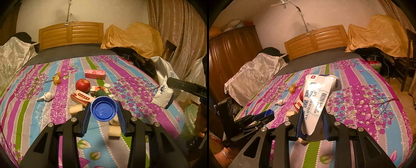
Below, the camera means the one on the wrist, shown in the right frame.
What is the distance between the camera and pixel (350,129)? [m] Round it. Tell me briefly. Around 0.07 m.
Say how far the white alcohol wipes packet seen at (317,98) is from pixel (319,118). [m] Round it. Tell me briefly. They're about 0.03 m apart.
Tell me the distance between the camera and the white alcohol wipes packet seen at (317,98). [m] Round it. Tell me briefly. 0.11 m from the camera.
